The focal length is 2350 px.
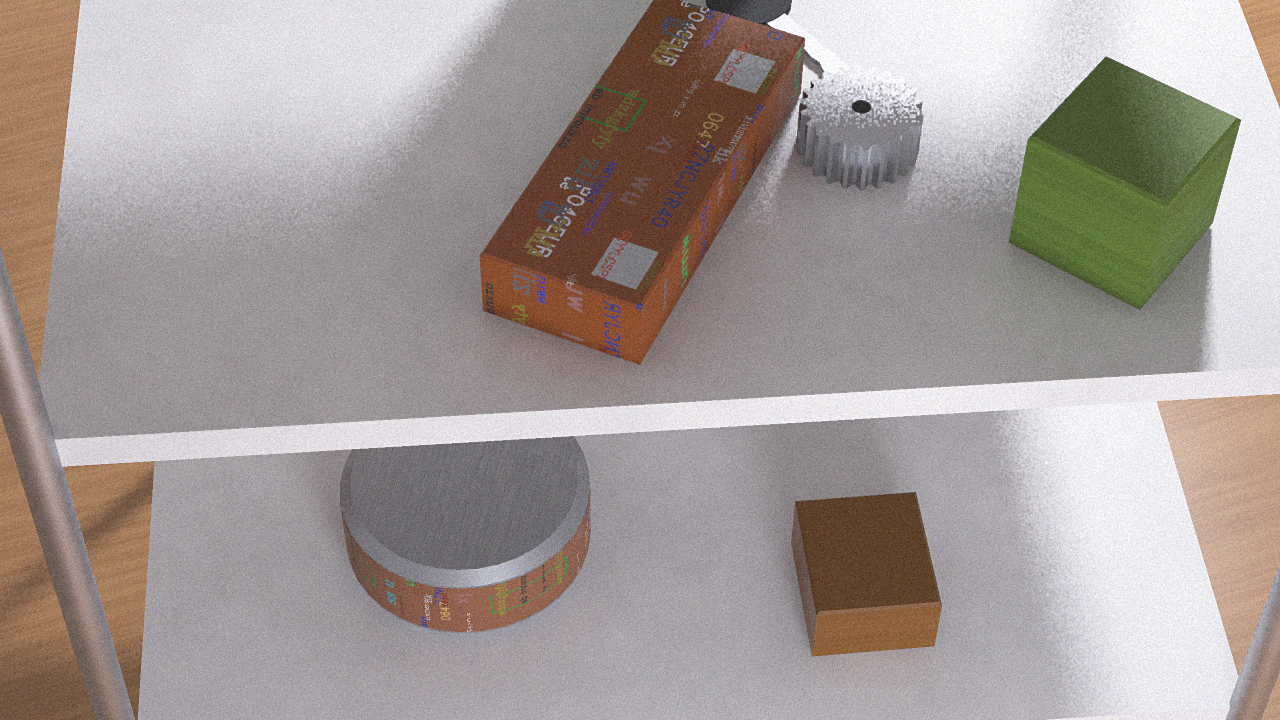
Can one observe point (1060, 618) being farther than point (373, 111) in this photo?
Yes

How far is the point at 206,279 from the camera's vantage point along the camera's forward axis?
2.178 feet

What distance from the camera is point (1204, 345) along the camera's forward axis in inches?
25.63

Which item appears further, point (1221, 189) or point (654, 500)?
point (654, 500)

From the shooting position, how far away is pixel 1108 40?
73.4cm

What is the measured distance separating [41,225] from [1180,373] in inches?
27.62

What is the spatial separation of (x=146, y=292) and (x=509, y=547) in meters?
0.171

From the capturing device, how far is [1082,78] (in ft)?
2.370

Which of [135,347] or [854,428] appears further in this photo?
[854,428]

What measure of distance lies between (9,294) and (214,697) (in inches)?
9.33

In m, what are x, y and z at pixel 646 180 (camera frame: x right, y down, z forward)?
(0.002, -0.050, 0.658)

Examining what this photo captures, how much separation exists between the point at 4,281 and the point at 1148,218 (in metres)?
0.299

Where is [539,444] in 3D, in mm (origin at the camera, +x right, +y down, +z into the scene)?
(-34, 29, 805)

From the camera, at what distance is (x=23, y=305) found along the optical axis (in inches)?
45.01

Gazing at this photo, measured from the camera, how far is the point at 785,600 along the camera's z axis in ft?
2.644

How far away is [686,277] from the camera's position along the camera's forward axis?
659 mm

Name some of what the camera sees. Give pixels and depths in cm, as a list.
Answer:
- can [467,529]: 78.1 cm

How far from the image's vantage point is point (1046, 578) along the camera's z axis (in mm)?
813
